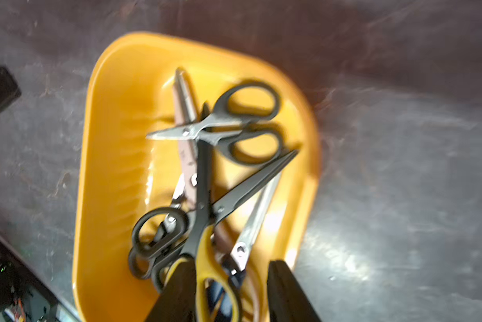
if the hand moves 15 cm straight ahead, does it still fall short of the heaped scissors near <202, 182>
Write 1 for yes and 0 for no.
0
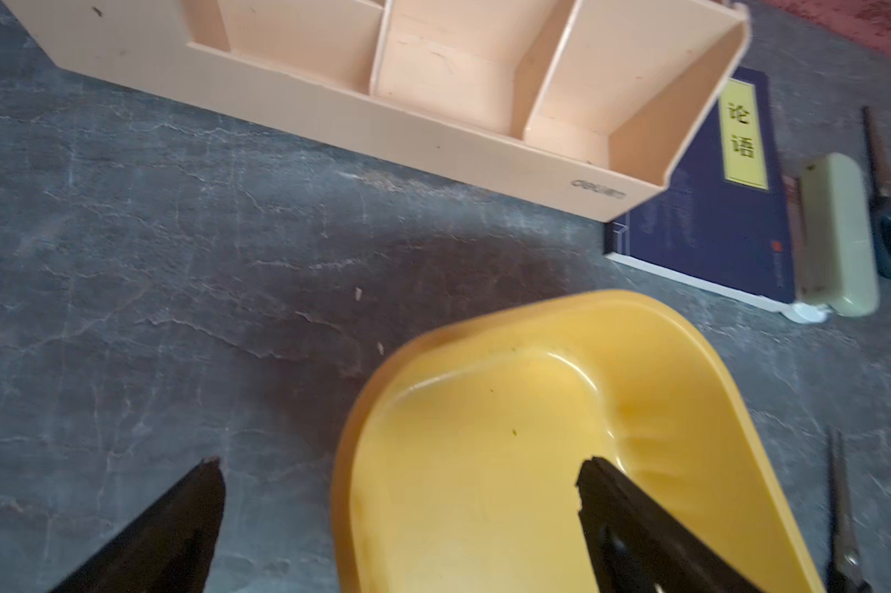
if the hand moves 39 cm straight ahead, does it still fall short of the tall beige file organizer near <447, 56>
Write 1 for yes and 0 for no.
0
